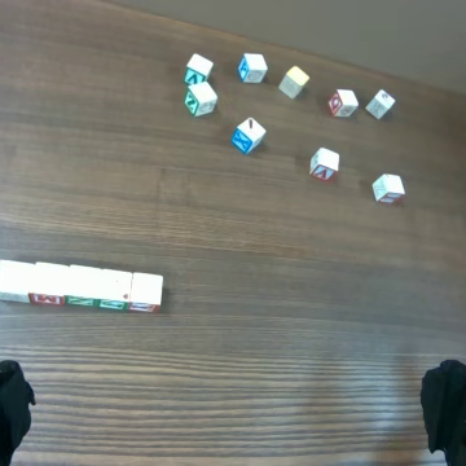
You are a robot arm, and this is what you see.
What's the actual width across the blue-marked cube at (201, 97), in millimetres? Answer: 41
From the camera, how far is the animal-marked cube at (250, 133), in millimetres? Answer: 547
